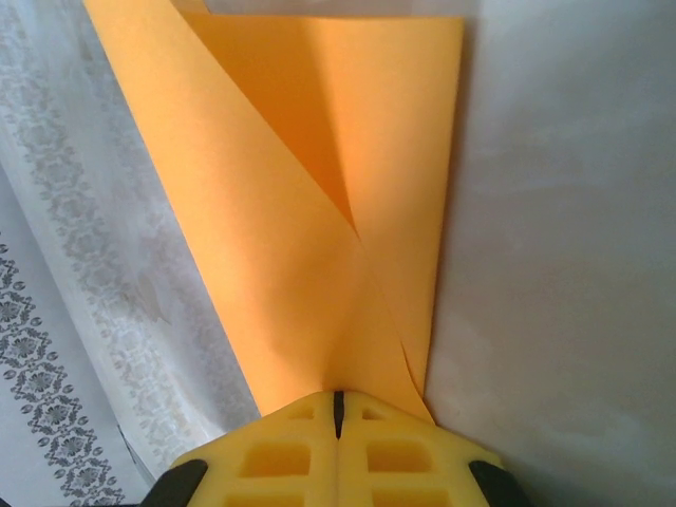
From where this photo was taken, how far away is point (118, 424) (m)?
0.692 m

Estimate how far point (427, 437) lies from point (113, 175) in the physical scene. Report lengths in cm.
16.6 cm

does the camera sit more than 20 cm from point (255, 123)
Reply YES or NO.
NO

